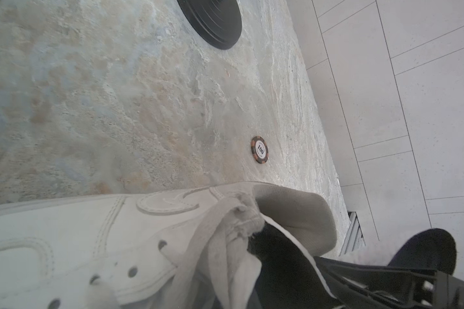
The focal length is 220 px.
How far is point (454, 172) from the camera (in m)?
0.492
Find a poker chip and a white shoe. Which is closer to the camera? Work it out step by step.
Poker chip: pixel (259, 144), depth ~ 32.2 cm
White shoe: pixel (49, 251), depth ~ 11.7 cm
Depths: 11.7 < 32.2
Answer: white shoe
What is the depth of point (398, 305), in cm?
12.6
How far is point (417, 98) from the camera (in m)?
0.489
